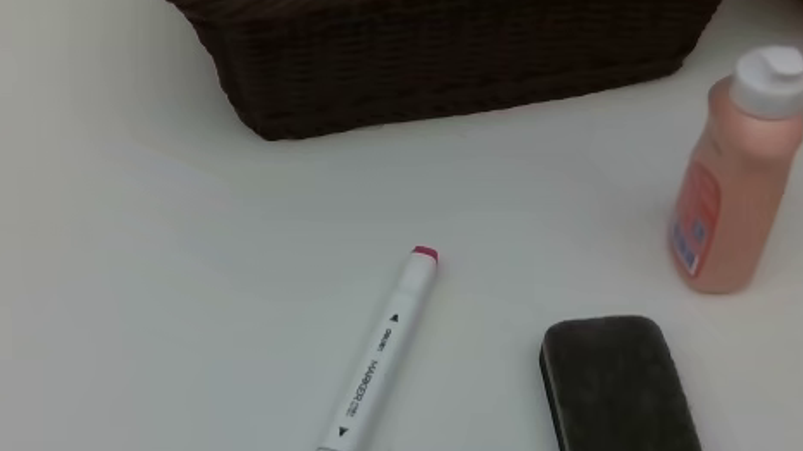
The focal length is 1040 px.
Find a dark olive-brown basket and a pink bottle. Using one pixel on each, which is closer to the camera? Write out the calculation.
Dark olive-brown basket: pixel (447, 23), depth ≈ 49.9 cm
Pink bottle: pixel (731, 178), depth ≈ 43.1 cm
Comparison: 43.1 < 49.9
Closer to the camera: pink bottle
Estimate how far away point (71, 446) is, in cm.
44.9
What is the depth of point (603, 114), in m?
0.56
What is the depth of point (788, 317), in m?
0.48
